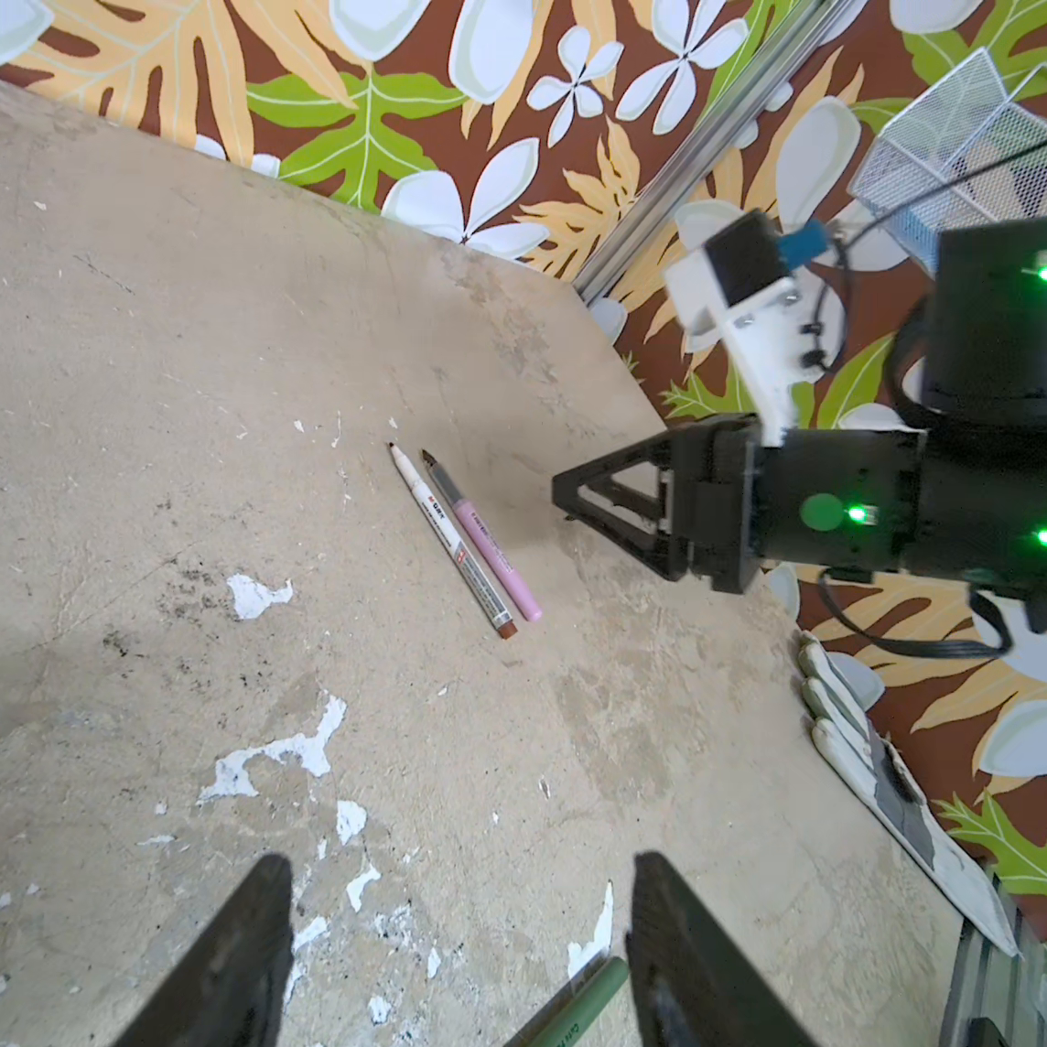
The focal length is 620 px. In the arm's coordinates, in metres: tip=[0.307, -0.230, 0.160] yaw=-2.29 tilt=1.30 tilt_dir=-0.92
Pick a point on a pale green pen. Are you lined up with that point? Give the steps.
Pale green pen: pixel (570, 1030)
Where the gripper would land, going straight down: (181, 1028)
Gap right in the picture ≈ 0.148 m
Gap up in the picture ≈ 0.010 m
Picture right, in the arm's axes = (cos(yaw), sin(yaw)) = (cos(-2.29), sin(-2.29)) = (-0.659, -0.752)
Picture up, in the arm's axes = (-sin(yaw), cos(yaw)) = (0.752, -0.659)
Move = gap right * picture right + gap up * picture up = 0.148 * (-0.659, -0.752) + 0.010 * (0.752, -0.659) = (-0.090, -0.118) m
New position = tip + move = (0.307, -0.230) + (-0.090, -0.118) = (0.217, -0.348) m
Distance to move = sqrt((-0.090)^2 + (-0.118)^2) = 0.148 m
Lined up (within 0.02 m)? 0.148 >= 0.02, so no
